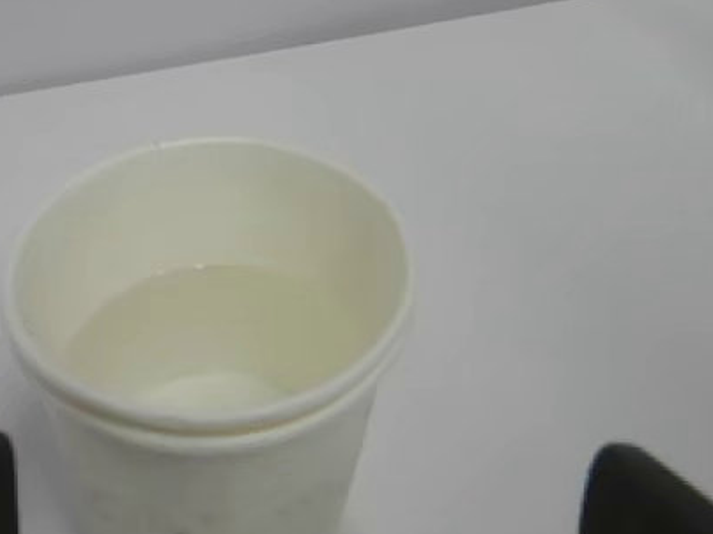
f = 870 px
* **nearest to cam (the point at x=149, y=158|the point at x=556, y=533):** the point at x=149, y=158
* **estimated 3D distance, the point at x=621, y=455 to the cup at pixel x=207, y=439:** 55mm
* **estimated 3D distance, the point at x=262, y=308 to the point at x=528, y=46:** 271mm
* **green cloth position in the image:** no green cloth in this image
